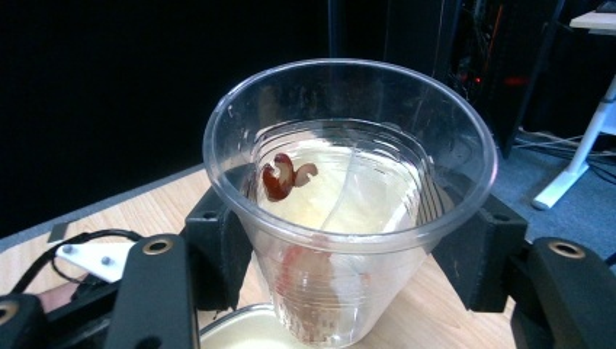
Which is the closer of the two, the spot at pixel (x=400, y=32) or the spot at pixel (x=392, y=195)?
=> I'd say the spot at pixel (x=392, y=195).
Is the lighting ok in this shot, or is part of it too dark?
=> The foreground is lit well enough to see clearly, but much of the background is very dark.
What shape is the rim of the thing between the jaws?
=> The rim is round, appearing as an oval from this angle.
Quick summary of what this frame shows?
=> A clear plastic cup sits between black gripper jaws over a light wooden surface, with a small shiny reddish-brown object visible inside the cup and a dark background behind.
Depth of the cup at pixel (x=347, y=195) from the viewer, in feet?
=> I'd estimate 0.5 feet.
